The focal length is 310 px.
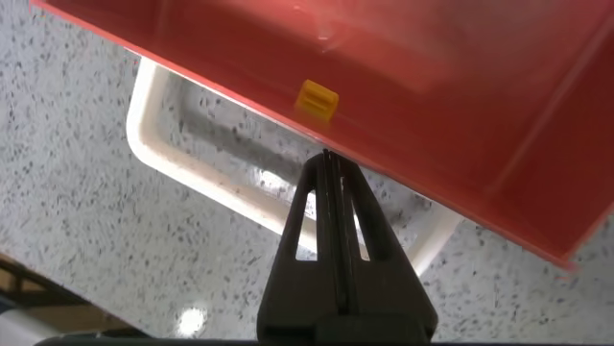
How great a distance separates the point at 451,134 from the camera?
148 mm

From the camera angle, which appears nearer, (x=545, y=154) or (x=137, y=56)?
(x=545, y=154)

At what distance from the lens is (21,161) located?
0.668ft

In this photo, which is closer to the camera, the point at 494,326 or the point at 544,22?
the point at 544,22

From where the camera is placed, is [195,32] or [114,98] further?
[114,98]

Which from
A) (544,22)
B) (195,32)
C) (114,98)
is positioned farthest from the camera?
(114,98)

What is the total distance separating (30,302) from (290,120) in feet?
1.14

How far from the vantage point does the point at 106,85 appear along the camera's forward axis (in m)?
0.18

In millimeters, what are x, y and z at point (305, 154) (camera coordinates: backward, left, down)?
(-170, 0, -12)

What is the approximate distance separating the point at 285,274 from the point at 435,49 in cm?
12.1

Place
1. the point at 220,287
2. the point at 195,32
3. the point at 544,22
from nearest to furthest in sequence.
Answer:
the point at 544,22 < the point at 195,32 < the point at 220,287

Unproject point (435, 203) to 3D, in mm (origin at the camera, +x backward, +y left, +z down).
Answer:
(-164, -69, 14)

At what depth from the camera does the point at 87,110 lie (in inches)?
7.30

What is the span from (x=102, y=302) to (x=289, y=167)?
0.18 metres

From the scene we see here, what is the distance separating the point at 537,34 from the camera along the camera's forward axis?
0.427 ft

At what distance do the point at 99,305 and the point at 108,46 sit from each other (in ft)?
0.59

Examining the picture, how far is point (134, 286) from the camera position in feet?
0.71

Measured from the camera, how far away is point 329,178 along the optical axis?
0.11m

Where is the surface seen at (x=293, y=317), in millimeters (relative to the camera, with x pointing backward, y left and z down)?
(-66, 2, 30)

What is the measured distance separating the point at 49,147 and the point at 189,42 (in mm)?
122

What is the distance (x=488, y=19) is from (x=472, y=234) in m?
0.10

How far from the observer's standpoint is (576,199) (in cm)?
11.1

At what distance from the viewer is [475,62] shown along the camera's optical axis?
138 mm
